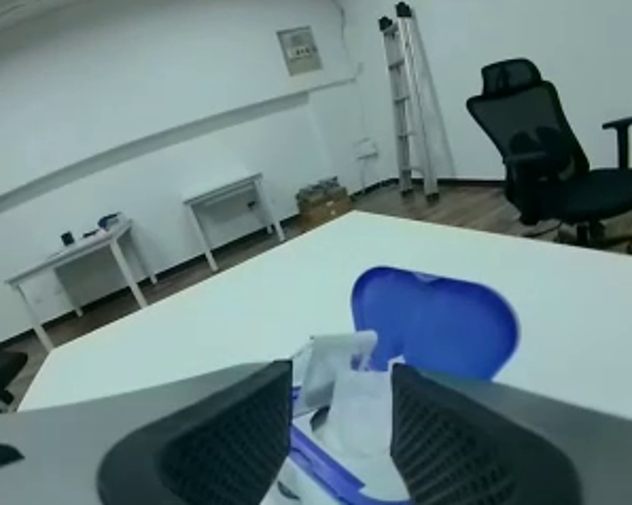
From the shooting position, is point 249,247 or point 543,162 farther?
point 249,247

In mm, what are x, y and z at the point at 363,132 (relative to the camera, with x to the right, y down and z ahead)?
(581, -1463, 3713)

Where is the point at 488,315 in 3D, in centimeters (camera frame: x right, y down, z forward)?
(8.4, 3.2, 14.5)

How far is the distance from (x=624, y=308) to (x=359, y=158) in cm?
380.5

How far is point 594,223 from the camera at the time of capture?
3.565 feet

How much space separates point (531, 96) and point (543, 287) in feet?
5.198

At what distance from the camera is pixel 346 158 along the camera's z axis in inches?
146.27

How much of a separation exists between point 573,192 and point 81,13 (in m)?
4.115

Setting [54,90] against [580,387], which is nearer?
[580,387]

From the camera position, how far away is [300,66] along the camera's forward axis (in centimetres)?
323.1

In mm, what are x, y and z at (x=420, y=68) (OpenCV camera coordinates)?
(980, -1706, 2609)

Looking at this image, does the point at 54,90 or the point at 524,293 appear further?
the point at 54,90

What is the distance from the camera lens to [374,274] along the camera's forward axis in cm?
18.9

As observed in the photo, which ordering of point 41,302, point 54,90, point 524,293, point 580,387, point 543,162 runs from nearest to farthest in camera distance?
1. point 580,387
2. point 524,293
3. point 543,162
4. point 54,90
5. point 41,302

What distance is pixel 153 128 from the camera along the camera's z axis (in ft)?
9.319

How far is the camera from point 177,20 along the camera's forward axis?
8.588ft

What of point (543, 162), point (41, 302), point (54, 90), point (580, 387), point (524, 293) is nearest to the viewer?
point (580, 387)

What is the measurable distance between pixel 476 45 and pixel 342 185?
212.8 centimetres

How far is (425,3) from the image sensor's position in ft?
7.189

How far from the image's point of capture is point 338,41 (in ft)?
10.837

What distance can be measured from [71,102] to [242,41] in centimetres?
184.5

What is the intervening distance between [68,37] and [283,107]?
234.6 cm

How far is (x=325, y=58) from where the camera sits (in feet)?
10.843
